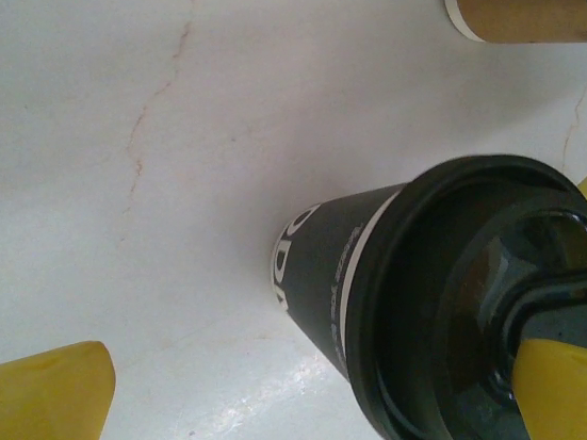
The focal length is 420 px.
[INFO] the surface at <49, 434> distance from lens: 7.6 cm
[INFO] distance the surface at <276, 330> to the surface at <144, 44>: 14.5 cm
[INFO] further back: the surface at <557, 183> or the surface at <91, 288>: the surface at <91, 288>
